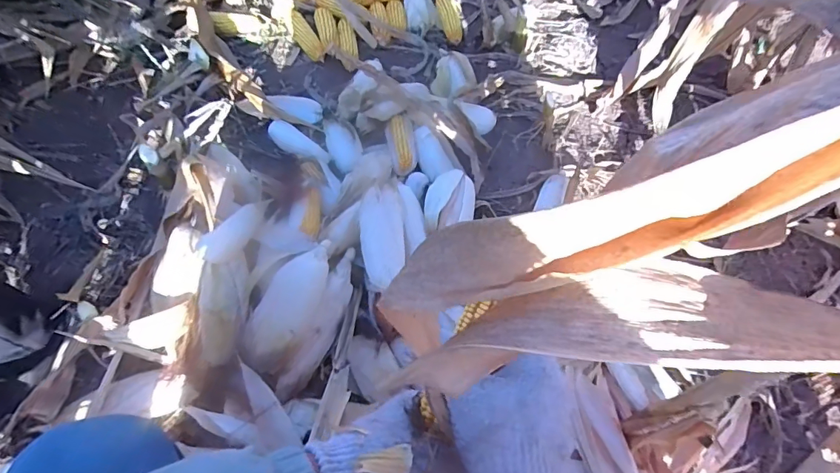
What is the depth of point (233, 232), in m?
0.787
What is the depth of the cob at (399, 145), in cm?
101.9
